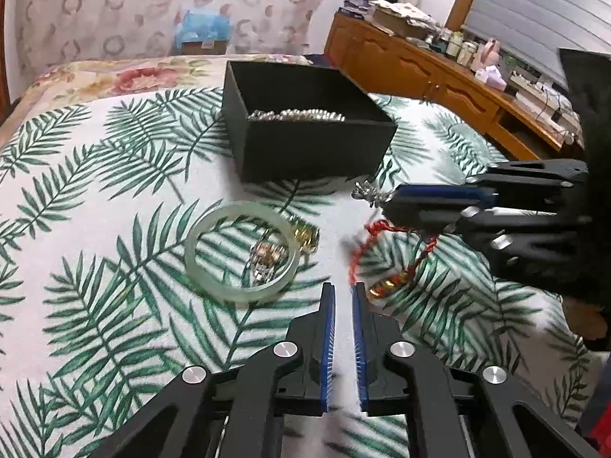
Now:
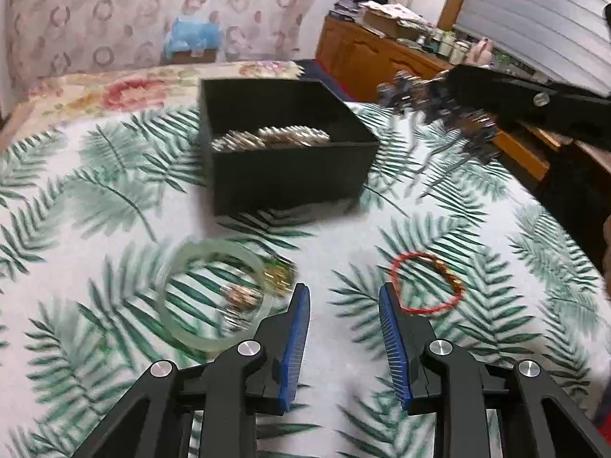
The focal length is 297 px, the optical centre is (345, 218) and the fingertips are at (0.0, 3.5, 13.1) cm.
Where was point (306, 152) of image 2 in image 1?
[332, 128]
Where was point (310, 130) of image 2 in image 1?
[329, 114]
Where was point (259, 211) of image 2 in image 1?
[284, 181]
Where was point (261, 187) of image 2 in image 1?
[286, 160]
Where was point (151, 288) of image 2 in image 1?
[180, 245]
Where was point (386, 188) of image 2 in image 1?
[398, 169]
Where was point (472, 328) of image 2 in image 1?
[479, 297]
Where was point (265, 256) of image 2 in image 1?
[291, 219]
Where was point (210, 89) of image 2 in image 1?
[237, 69]
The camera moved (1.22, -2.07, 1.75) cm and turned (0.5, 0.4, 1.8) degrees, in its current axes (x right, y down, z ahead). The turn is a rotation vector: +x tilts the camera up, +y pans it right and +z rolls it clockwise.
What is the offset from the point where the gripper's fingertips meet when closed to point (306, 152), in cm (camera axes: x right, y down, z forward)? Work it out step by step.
In image 1: (332, 128)
Lens distortion: too large to triangulate
Estimated depth ≈ 19.3 cm
Right of the camera = (x − centre x) × depth ÷ focal length = (306 − 345) × 19.3 ÷ 297 = -2.5 cm
Down from the camera = (y − centre y) × depth ÷ focal length = (152 − 218) × 19.3 ÷ 297 = -4.3 cm
From the fingertips = (right, down, depth) − fingertips = (-2.5, -4.3, 19.3) − (0.0, 3.5, 13.1) = (-2.5, -7.8, 6.2) cm
Between the fingers? no
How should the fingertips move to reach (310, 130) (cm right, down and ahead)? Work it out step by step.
In image 1: (329, 114)
Lens distortion: small
With the camera's turn undone = (329, 114) rotated by (-0.5, -0.4, -1.8) degrees = (324, 117)
Parallax in x = 324 − 310 = 14 px
Pixels from centre = 324 − 345 = -21 px
Depth = (focal length × move right − pixels from centre × move ahead) ÷ parallax = (297 × 1.22 − (-21) × 1.75) ÷ 14 = (362.34 − (-36.75)) ÷ 14 = 399.09 ÷ 14 = 28.5 cm
Right of the camera ≈ -3.5 cm
Down from the camera ≈ -8.8 cm
From the fingertips = (right, down, depth) − fingertips = (-3.5, -8.8, 28.5) − (0.0, 3.5, 13.1) = (-3.5, -12.3, 15.4) cm
Between the fingers? no
